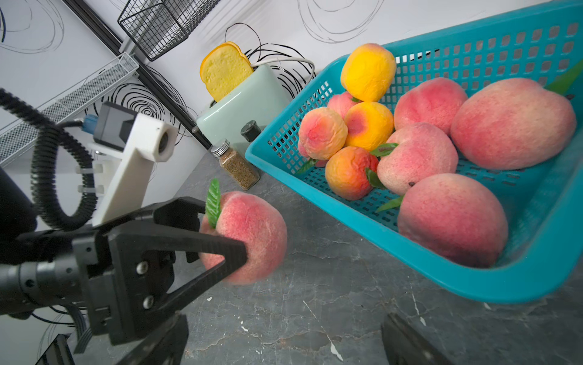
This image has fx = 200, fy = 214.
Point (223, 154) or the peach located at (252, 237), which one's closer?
The peach located at (252, 237).
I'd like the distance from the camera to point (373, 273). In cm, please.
22.4 centimetres.
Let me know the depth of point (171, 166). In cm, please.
83.0 centimetres.
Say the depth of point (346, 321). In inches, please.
8.2 inches.
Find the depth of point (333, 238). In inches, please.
11.0 inches.
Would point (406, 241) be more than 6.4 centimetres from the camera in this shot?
Yep.
